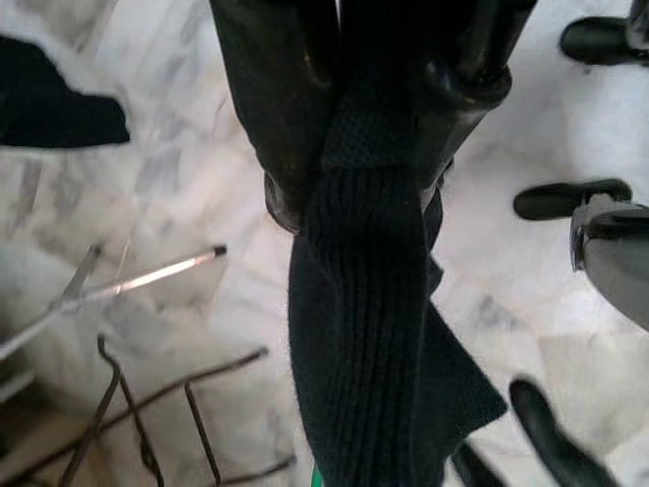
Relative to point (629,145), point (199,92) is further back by 24 cm.
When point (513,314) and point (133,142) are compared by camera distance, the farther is point (133,142).
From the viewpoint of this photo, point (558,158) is 75 cm away.
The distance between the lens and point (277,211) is 9 cm.
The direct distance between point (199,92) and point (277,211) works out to 97 cm.
